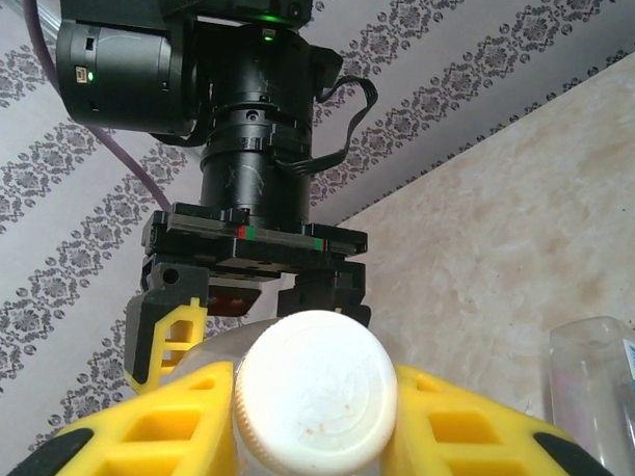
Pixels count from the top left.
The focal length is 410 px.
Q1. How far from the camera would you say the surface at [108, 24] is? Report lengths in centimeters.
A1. 18.9 cm

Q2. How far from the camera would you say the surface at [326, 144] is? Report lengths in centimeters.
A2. 80.0 cm

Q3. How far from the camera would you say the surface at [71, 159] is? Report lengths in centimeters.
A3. 68.0 cm

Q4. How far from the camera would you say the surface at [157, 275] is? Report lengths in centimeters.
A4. 16.0 cm

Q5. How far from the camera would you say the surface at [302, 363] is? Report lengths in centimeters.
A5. 7.7 cm

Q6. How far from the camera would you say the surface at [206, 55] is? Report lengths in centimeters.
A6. 21.3 cm

